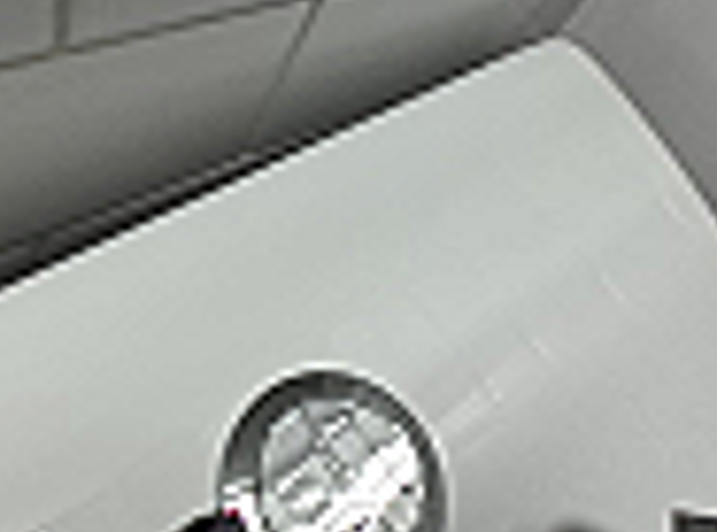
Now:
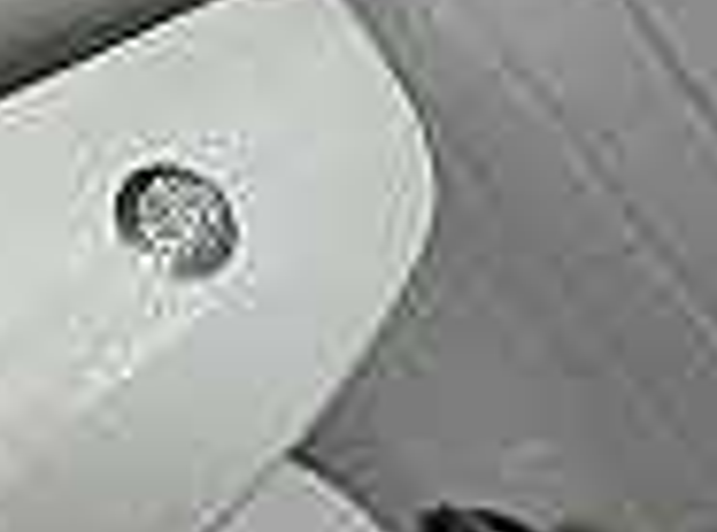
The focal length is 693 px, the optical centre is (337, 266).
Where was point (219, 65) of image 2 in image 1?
[426, 192]
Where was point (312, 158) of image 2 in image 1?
[577, 345]
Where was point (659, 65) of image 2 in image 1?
out of view
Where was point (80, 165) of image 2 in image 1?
[173, 372]
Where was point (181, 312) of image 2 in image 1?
out of view
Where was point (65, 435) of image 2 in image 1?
out of view
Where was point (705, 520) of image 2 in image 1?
out of view
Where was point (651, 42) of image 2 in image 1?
out of view
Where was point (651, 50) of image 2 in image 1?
out of view
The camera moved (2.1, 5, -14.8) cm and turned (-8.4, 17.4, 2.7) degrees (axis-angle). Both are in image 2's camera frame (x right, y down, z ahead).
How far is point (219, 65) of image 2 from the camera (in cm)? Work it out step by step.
Same point in image 1: (426, 192)
Lens distortion: small
With the camera's turn undone = (426, 192) rotated by (8.4, -17.4, -2.7) degrees = (207, 86)
Shift in y = 86 − 65 = 21 px
Pixels from centre = 86 − 266 = -180 px
Depth = (focal length × move down − pixels from centre × move ahead) ÷ shift = (693 × 5 − (-180) × (-14.8)) ÷ 21 = (3465 − 2664) ÷ 21 = 801 ÷ 21 = 38.1 cm
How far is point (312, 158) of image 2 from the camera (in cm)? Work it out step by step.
Same point in image 1: (577, 345)
Lens distortion: small
With the camera's turn undone = (577, 345) rotated by (8.4, -17.4, -2.7) degrees = (358, 235)
Shift in y = 235 − 158 = 77 px
Pixels from centre = 235 − 266 = -31 px
Depth = (focal length × move down − pixels from centre × move ahead) ÷ shift = (693 × 5 − (-31) × (-14.8)) ÷ 77 = (3465 − 458.8) ÷ 77 = 3006.2 ÷ 77 = 39.0 cm
